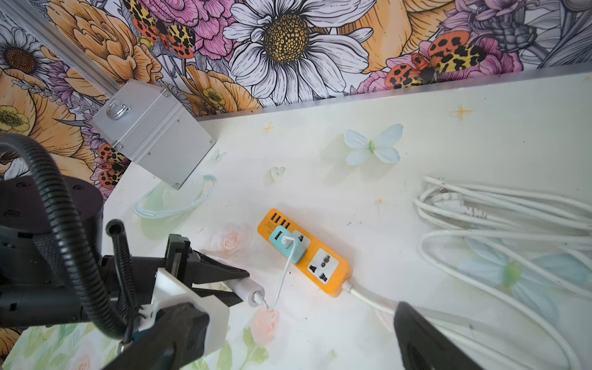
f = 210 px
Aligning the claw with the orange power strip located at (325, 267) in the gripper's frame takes 0.046m to the right and 0.126m down.
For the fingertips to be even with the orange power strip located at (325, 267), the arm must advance 0.151m.
